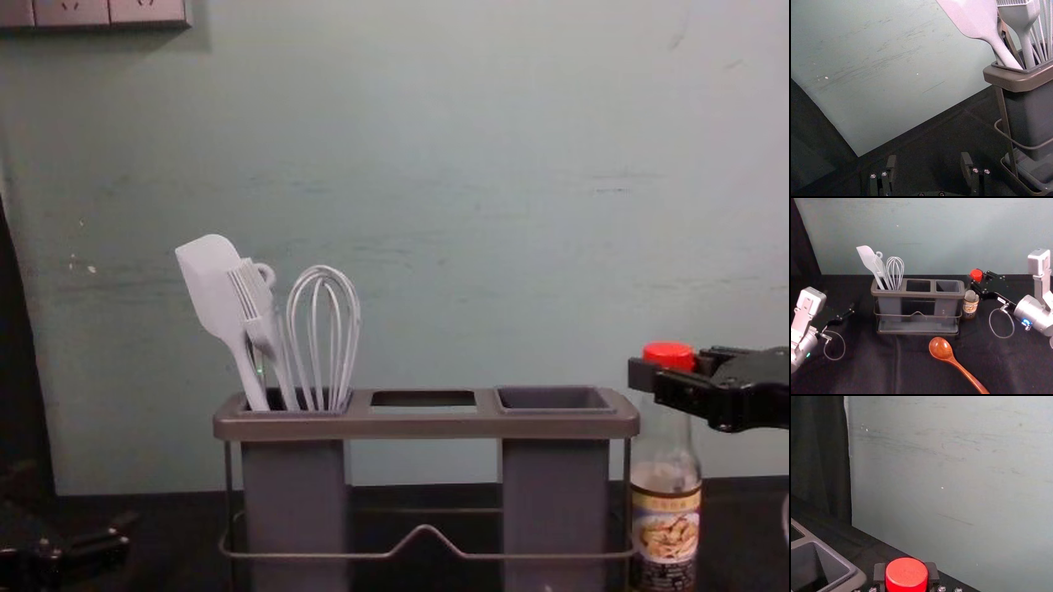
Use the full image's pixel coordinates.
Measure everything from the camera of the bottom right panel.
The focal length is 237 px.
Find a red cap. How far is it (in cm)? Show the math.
Location: (906, 574)
Opposite edges: (885, 584), (927, 584)
Size in pixels = 927 - 885 = 42 px
Physical size ≈ 2.4 cm
Depth = focal length × physical size / size in pixels = 237 × 2.4 / 42 = 13.5 cm
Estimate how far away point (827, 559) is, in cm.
21.4
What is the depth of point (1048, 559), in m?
0.590
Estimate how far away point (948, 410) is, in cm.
65.7
